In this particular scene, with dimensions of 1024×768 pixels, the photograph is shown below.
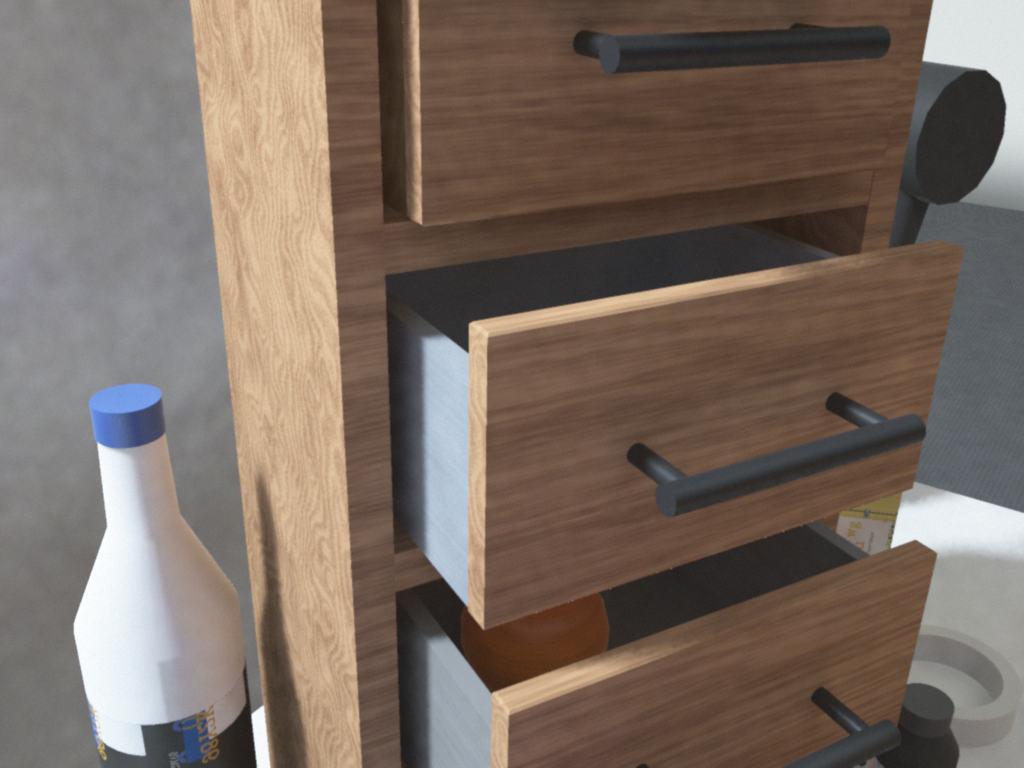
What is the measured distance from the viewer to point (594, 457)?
13.27 inches

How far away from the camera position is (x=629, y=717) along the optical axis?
36.9 centimetres

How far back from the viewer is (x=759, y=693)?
1.326ft

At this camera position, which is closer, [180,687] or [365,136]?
[365,136]

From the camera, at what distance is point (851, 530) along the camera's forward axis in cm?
70.3

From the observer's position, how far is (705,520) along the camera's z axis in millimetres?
377

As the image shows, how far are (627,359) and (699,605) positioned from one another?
281mm

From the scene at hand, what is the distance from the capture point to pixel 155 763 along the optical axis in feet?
1.58

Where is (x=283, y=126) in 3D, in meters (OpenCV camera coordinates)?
(-0.079, -0.089, 0.349)

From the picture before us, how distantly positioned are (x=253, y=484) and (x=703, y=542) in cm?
23.6

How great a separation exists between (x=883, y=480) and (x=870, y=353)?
0.07m

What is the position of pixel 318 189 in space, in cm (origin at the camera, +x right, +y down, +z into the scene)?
(-6.3, -6.3, 32.8)

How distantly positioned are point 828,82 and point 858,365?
108 mm

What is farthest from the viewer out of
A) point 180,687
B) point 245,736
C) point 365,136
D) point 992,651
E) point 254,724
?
point 992,651

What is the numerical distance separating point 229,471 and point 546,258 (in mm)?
565

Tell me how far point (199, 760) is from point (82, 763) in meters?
0.50

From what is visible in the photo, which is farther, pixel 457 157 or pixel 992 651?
pixel 992 651

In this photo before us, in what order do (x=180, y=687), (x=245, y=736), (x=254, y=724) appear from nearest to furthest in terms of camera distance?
(x=180, y=687) → (x=245, y=736) → (x=254, y=724)

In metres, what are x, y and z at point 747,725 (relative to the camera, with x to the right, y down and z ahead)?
(0.095, 0.138, 0.409)

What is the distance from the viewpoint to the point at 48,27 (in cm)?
71.2

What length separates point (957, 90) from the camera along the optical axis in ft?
2.57

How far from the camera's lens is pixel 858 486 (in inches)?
16.35

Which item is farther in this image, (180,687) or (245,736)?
(245,736)
